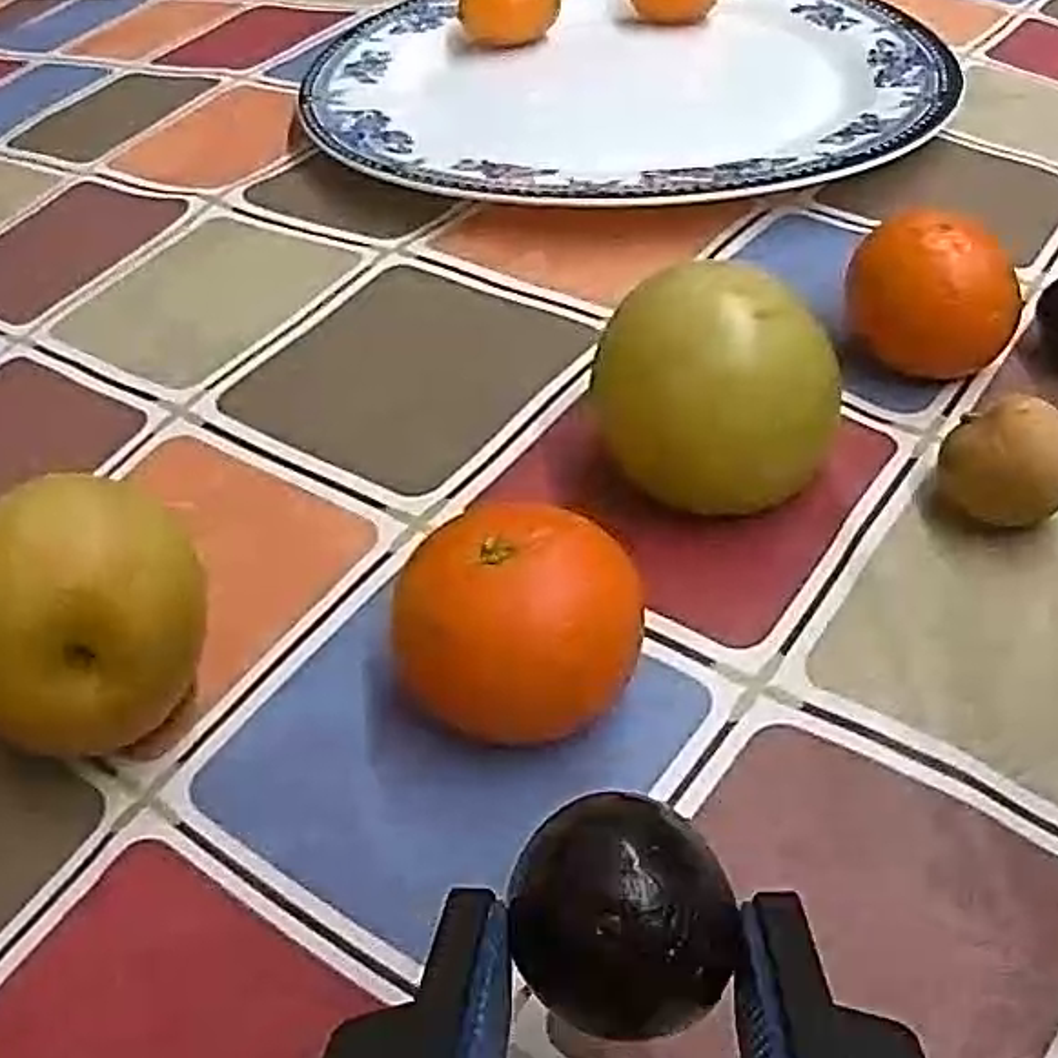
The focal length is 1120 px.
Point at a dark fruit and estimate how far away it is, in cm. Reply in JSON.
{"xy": [627, 918], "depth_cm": 11.1}
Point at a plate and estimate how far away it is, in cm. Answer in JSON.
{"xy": [636, 144], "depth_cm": 30.9}
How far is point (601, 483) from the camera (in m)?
0.224
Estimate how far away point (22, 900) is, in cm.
16.8
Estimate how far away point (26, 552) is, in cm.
15.9
